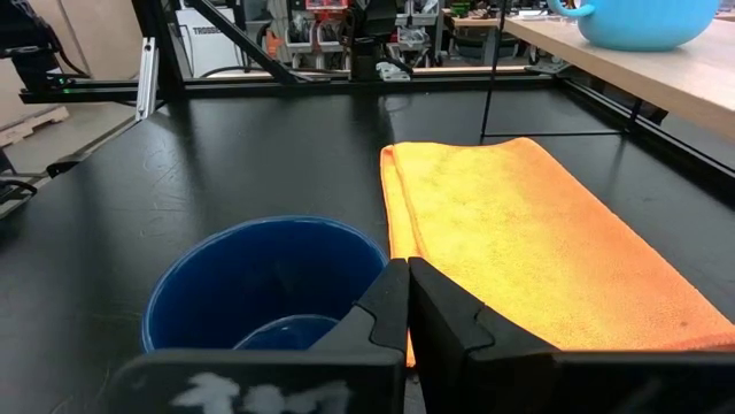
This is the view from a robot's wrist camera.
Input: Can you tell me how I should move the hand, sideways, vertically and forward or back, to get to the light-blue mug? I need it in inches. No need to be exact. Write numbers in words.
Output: right by seven inches, up by three inches and forward by eight inches
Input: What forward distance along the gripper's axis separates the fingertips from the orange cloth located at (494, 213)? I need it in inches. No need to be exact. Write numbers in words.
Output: nine inches
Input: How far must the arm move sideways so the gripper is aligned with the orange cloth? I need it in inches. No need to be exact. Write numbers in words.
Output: right by four inches
